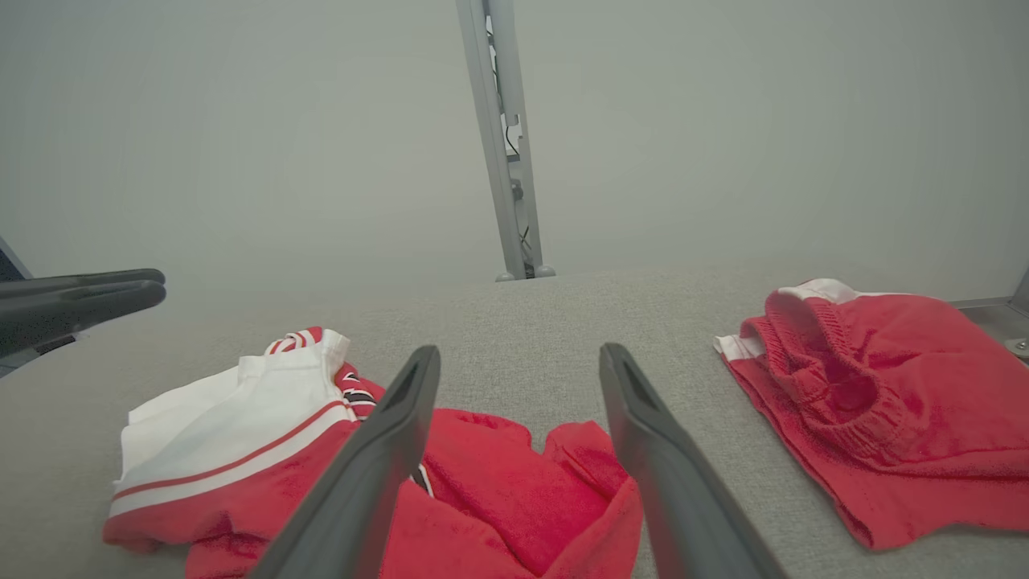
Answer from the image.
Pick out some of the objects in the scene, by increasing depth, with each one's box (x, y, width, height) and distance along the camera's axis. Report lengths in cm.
red folded garment: [715, 279, 314, 270], 17.7 cm
red folded garment: [103, 328, 539, 251], 21.1 cm
metal frame post: [457, 0, 98, 281], 56.5 cm

